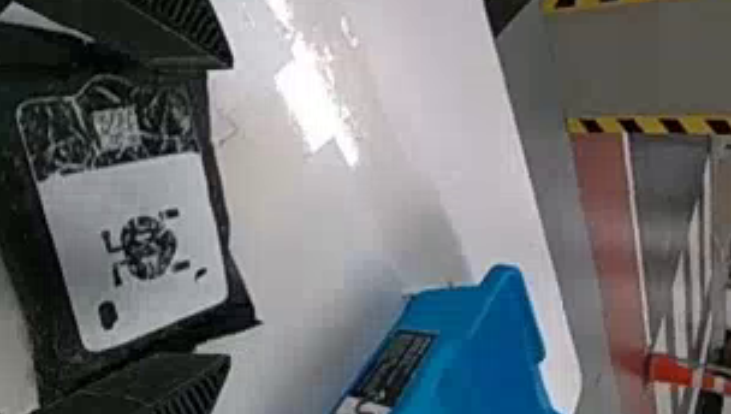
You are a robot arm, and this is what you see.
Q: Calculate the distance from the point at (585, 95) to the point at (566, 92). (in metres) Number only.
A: 0.093
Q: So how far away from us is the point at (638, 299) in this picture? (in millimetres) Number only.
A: 4048
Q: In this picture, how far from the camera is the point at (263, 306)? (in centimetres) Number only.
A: 29.0
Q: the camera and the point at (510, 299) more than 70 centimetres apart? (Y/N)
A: N.
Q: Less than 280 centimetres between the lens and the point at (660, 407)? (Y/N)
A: N.
